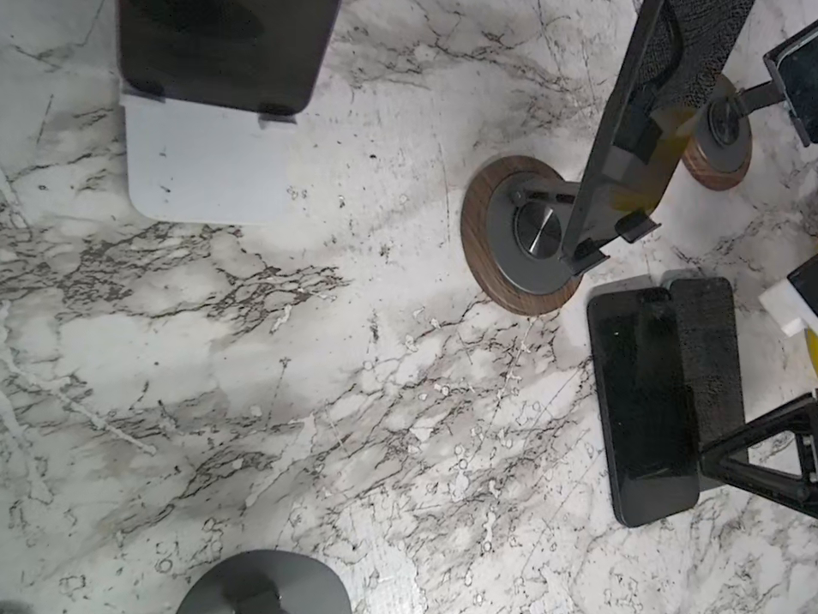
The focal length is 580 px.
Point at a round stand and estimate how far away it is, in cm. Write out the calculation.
Pixel: (511, 225)
Opposite edges: (505, 157), (528, 315)
Size in the image = √((528 - 505)² + (315 - 157)²) = 160 px
Actual size ≈ 9.2 cm
Depth = focal length · actual size / size in the image = 580 · 9.2 / 160 = 33.4 cm
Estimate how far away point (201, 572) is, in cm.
25.5
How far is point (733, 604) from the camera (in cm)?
43.6
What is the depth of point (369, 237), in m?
0.310
